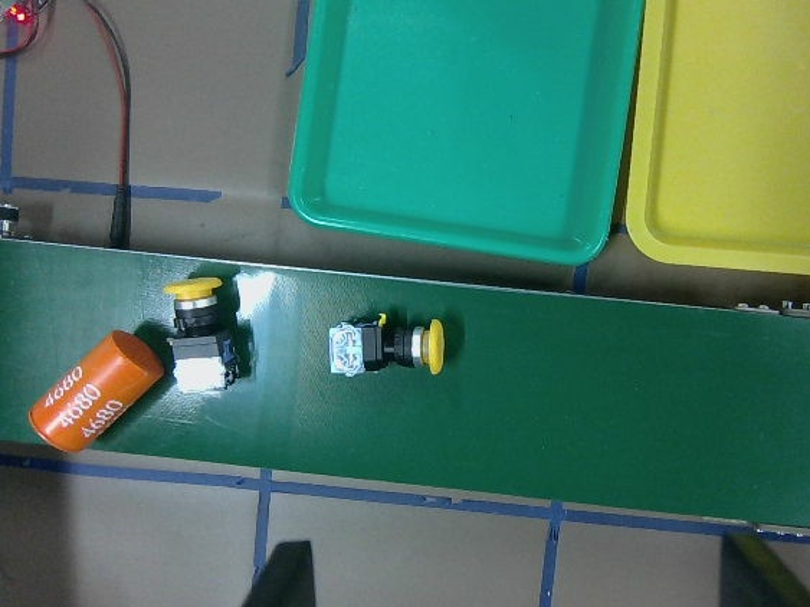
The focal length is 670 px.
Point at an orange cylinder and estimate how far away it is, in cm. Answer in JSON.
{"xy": [110, 379], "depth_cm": 46.5}
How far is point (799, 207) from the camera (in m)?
0.53
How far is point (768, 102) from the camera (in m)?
0.53
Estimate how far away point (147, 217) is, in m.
0.56
